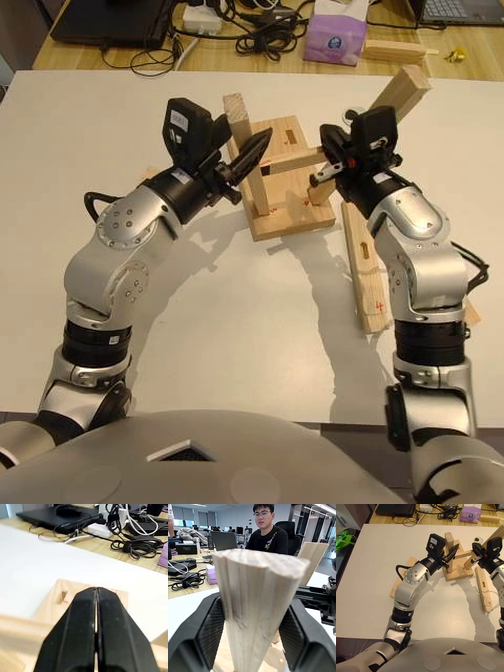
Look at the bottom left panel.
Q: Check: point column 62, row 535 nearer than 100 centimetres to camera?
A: yes
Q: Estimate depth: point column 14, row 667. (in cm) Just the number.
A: 18.5
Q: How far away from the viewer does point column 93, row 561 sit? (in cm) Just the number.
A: 42.5
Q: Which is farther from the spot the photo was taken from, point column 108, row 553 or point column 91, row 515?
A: point column 91, row 515
